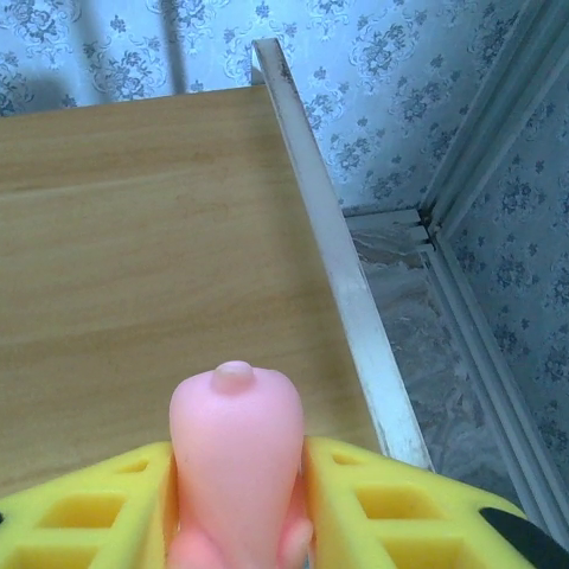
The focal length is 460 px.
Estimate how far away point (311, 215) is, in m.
0.162
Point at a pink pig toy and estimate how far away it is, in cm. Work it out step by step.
Location: (237, 421)
Edges: (177, 465), (299, 465)
Apparent size = 299 - 177 = 122 px
Actual size ≈ 2.2 cm
Distance = focal length · actual size / apparent size = 460 · 2.2 / 122 = 8.3 cm
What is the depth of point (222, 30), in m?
0.384
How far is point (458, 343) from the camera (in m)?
0.523
